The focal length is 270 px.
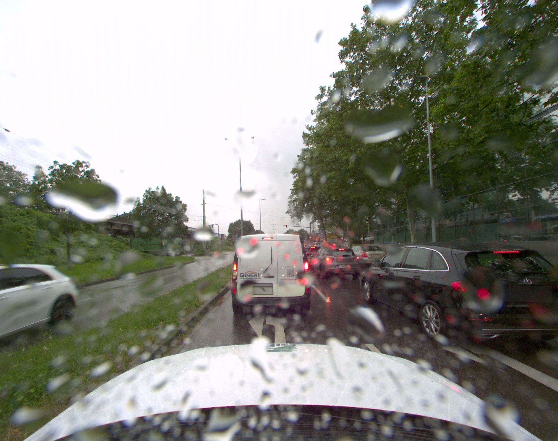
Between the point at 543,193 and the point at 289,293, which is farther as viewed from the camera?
the point at 543,193

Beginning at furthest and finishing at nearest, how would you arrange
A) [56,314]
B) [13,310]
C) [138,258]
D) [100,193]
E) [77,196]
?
[138,258] > [100,193] > [77,196] > [56,314] > [13,310]

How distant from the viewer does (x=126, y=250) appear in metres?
33.8

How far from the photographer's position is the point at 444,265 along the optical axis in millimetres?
4134

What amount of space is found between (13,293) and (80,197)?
14184 millimetres

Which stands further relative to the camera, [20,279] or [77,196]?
[77,196]

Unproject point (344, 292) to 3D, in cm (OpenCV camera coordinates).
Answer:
(278, 307, 1124)

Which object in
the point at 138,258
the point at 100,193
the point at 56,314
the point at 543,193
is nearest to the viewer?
the point at 56,314

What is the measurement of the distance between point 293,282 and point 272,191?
6.35 ft

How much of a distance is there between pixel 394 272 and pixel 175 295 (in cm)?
536

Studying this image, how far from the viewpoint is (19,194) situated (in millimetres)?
63412

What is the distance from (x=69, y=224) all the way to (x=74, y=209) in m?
2.00

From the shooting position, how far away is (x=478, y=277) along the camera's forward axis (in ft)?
12.2

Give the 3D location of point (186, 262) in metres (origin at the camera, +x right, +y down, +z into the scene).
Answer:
(-10.35, 4.69, 29.14)

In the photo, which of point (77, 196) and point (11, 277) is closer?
point (11, 277)

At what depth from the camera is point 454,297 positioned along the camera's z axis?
3.80m

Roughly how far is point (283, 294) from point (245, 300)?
31.7 inches

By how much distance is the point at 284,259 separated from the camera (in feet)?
18.3

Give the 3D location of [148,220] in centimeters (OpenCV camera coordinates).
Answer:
(-1519, 5, 3047)

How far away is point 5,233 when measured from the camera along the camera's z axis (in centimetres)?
2013

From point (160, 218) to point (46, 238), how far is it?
40.2 ft

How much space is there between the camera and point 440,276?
13.3ft

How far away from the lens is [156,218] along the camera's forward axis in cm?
3216
